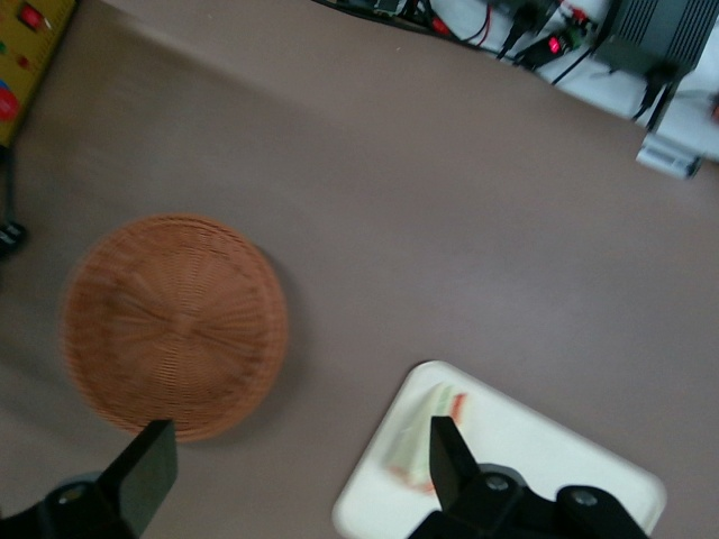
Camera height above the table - 60 cm.
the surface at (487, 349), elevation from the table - 0 cm.
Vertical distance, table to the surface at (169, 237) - 3 cm.
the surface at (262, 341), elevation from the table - 2 cm.
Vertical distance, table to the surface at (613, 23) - 7 cm.
